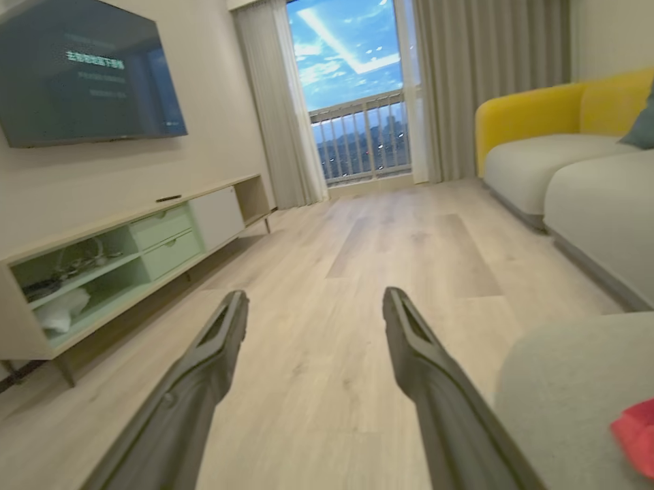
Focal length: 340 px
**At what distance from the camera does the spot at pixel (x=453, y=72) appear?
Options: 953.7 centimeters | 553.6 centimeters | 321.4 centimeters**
321.4 centimeters

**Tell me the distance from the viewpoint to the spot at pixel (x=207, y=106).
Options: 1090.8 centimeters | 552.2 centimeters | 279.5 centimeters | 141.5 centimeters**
279.5 centimeters

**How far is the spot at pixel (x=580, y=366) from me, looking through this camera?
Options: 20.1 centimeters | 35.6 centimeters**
35.6 centimeters

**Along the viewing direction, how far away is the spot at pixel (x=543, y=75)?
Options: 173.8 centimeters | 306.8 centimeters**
306.8 centimeters

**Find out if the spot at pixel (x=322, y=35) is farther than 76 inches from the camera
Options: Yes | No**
Yes

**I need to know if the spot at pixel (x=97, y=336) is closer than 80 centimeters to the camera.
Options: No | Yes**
No

